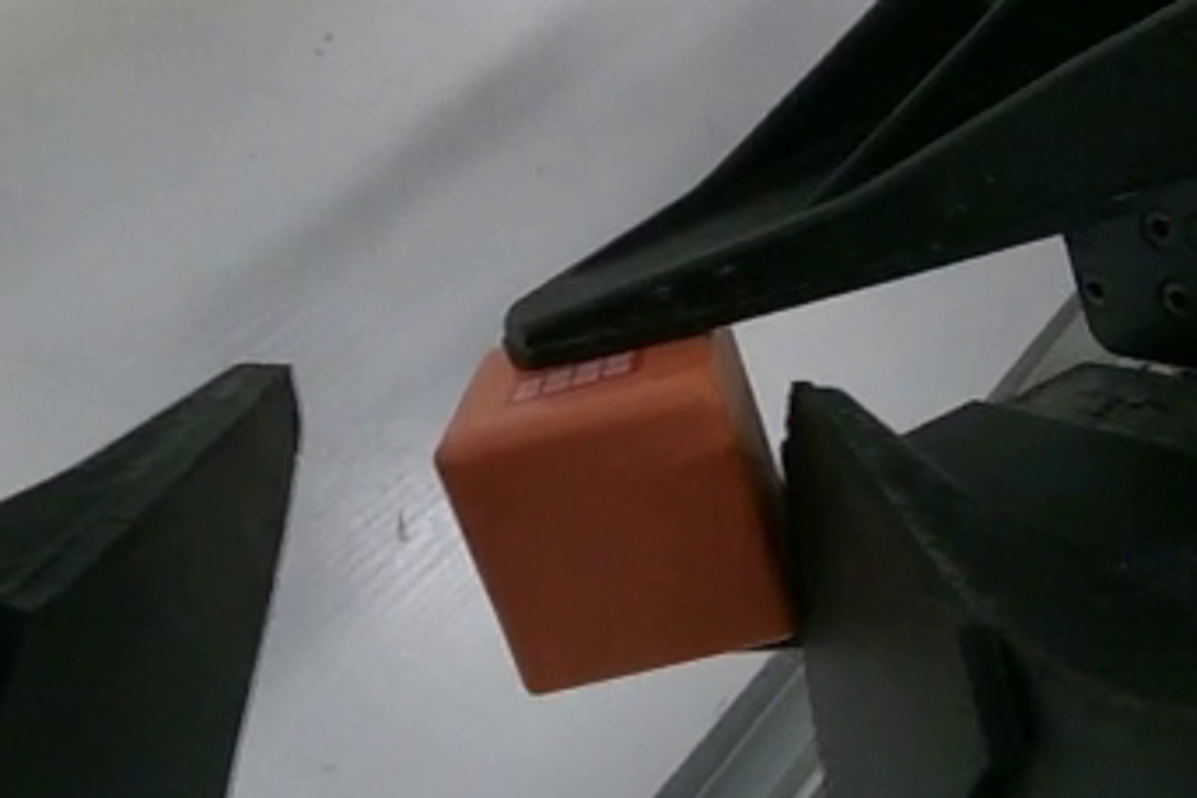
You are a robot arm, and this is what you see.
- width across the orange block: 3.2 centimeters
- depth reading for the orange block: 13.7 centimeters
